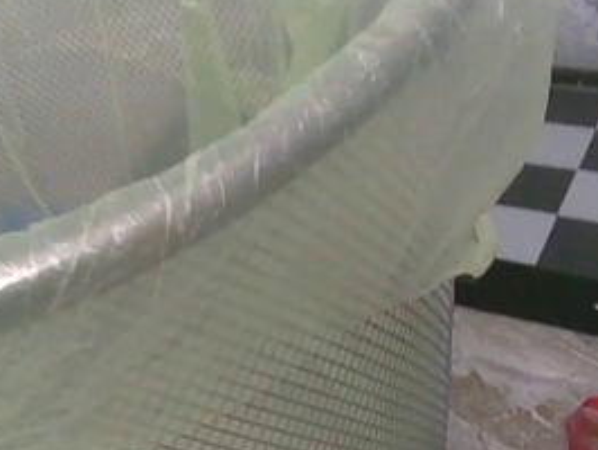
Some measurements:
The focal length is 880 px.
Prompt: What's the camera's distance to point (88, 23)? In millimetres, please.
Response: 340

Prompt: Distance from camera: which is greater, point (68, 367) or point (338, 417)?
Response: point (338, 417)

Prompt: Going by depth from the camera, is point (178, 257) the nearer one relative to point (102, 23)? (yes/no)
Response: Yes.

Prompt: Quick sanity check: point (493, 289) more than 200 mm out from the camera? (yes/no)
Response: Yes.

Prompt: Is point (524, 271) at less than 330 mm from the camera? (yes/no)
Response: No.

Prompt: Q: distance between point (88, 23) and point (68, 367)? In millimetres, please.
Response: 242

